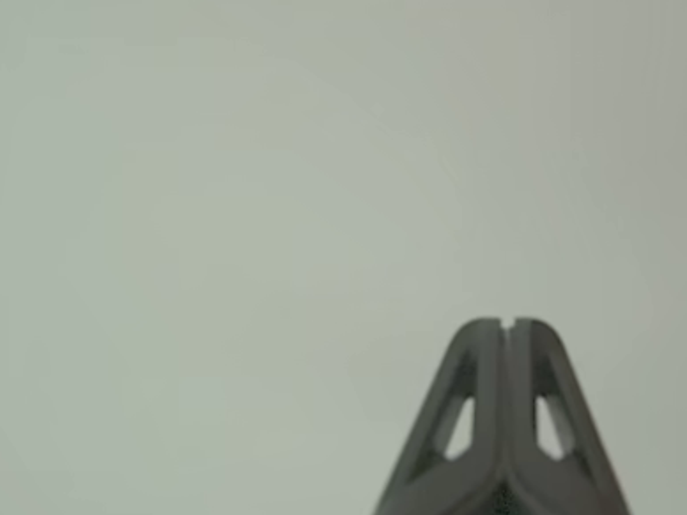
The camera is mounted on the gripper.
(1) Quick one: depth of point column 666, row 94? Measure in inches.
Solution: Looks like 23.9 inches.
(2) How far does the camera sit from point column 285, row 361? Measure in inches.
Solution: It's roughly 29.4 inches from the lens.
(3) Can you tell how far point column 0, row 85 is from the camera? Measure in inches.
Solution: 26.6 inches from the camera.
